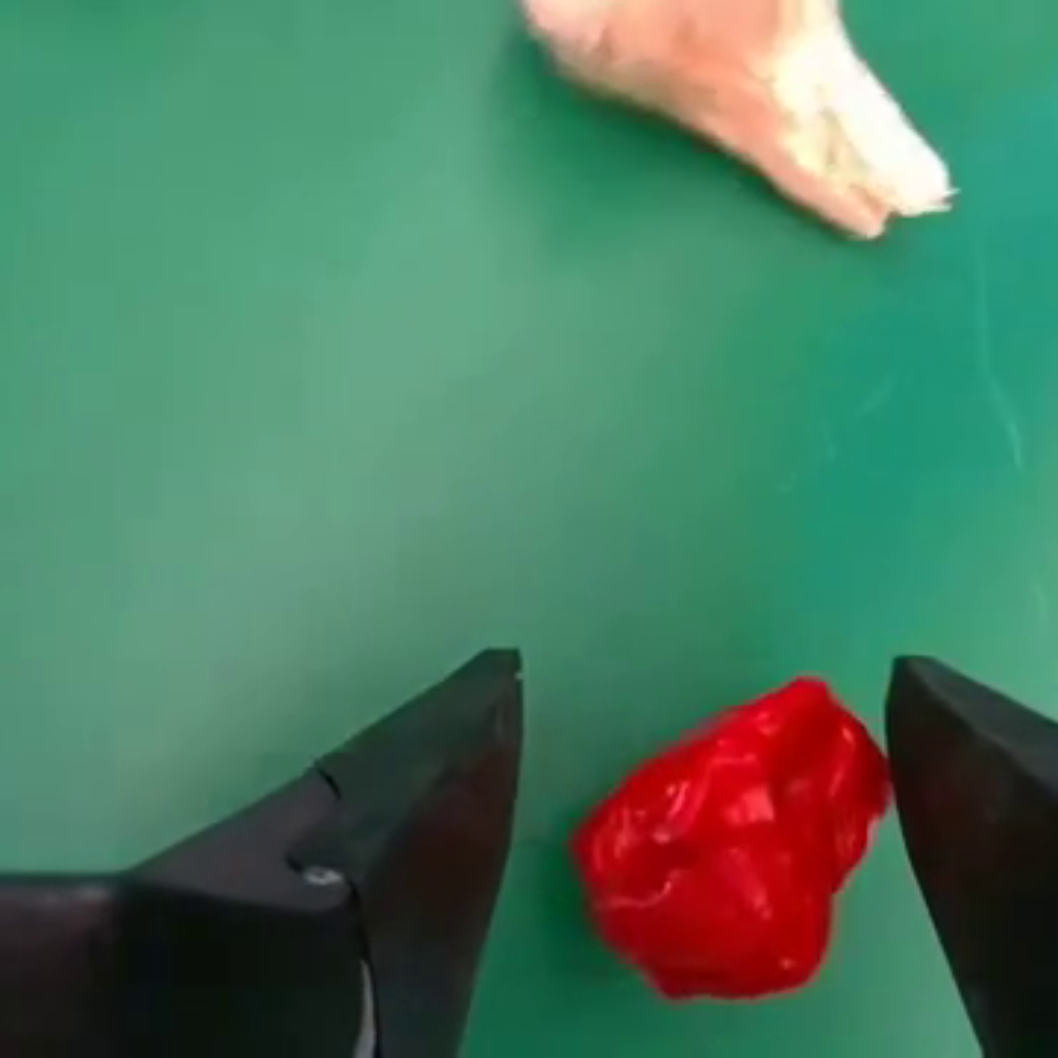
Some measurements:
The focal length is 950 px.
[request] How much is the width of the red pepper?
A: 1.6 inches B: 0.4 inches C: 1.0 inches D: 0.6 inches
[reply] C: 1.0 inches
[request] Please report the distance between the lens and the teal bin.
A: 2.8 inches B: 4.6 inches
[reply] B: 4.6 inches
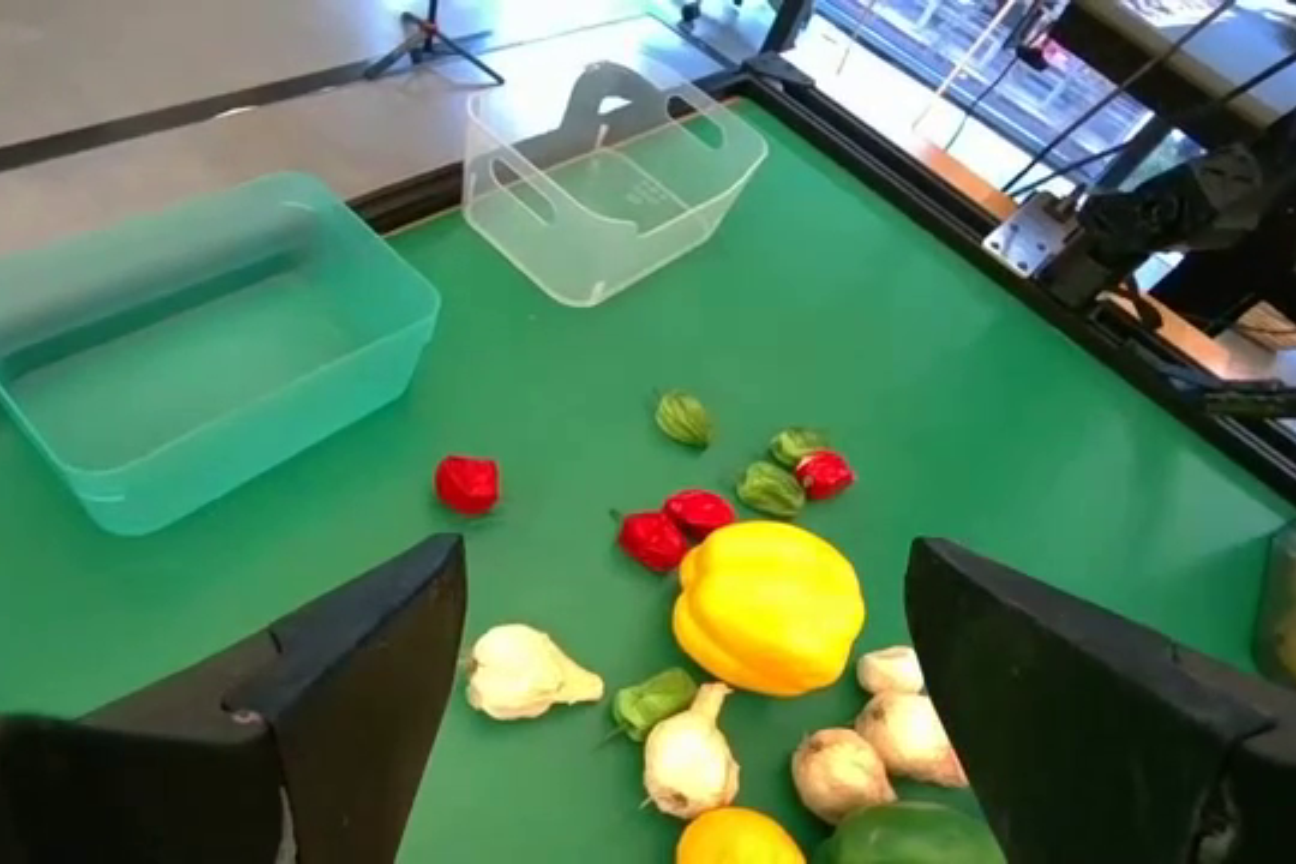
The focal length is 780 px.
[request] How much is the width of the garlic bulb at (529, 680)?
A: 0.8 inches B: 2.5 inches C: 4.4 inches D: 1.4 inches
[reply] D: 1.4 inches
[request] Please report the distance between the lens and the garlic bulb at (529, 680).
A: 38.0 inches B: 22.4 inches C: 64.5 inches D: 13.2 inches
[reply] D: 13.2 inches
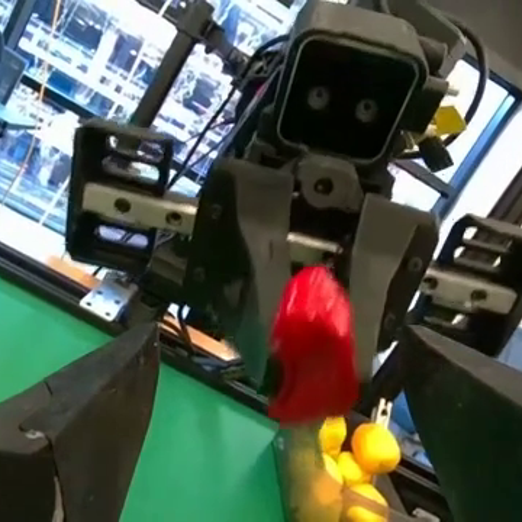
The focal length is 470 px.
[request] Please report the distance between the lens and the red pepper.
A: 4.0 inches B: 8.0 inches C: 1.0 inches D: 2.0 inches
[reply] A: 4.0 inches
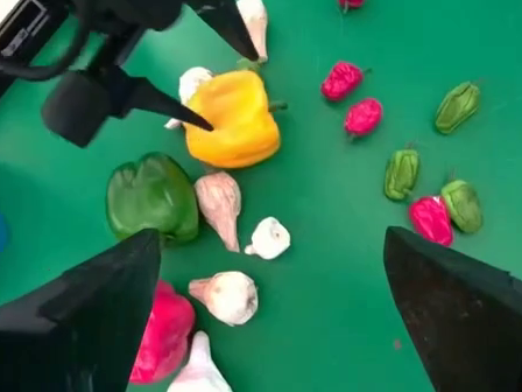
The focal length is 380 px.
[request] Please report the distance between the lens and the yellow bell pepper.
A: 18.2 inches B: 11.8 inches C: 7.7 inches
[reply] B: 11.8 inches
